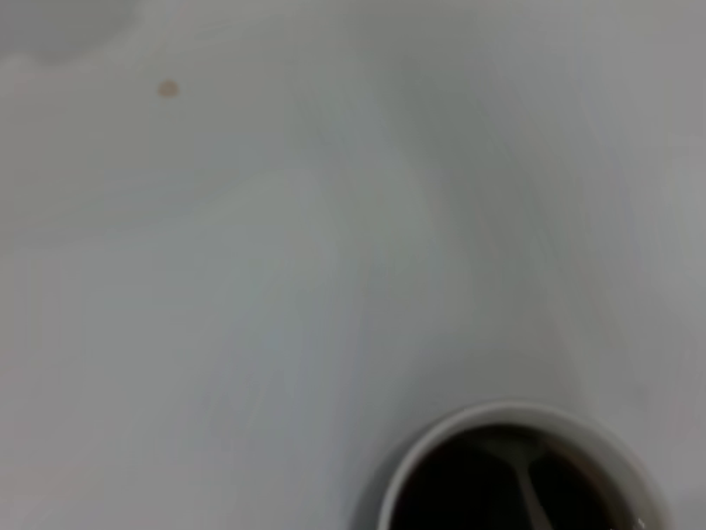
Input: Tell me the distance between the camera and the spot at pixel 379,387. Reply in plain English.
Output: The distance from the camera to the spot at pixel 379,387 is 32.2 centimetres.
Input: Guess how far the spot at pixel 51,51 is from the lens. Reply in plain English.
Output: As far as I can tell, the spot at pixel 51,51 is 37.6 centimetres from the camera.
Input: how far away is the spot at pixel 51,51 from the spot at pixel 28,151
Reply in plain English.
Output: Going straight from the spot at pixel 28,151 to the spot at pixel 51,51 covers 5.0 centimetres.
